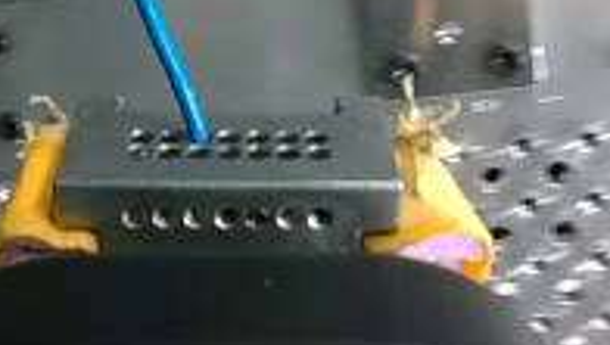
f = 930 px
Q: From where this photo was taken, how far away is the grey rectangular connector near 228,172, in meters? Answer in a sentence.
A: The z-distance from the camera to the grey rectangular connector near 228,172 is 0.116m.
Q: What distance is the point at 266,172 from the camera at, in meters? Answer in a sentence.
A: The point at 266,172 sits 0.116m from the camera.
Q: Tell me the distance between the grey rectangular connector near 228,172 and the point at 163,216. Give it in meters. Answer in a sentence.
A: The point at 163,216 lies at a distance from the grey rectangular connector near 228,172 of about 0.010m.
